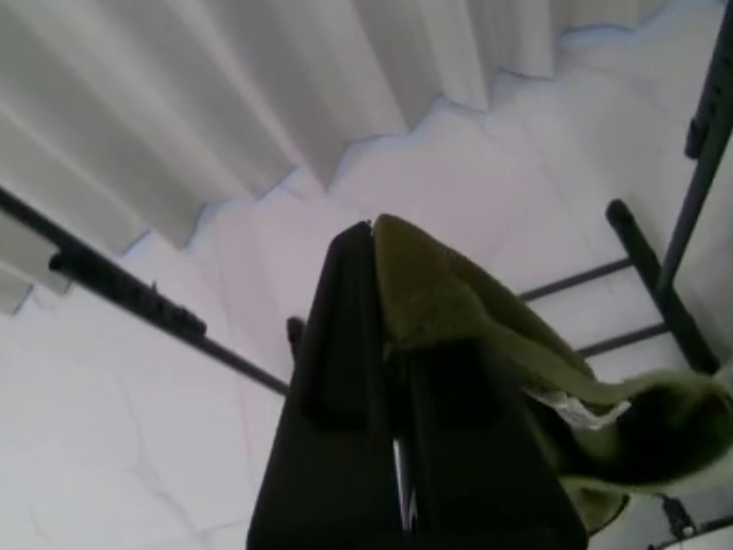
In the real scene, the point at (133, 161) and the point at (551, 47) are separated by 0.96 m, point to point.
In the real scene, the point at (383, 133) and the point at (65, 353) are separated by 1.01 m, point to point.
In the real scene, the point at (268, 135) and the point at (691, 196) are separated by 0.92 m, point to point.
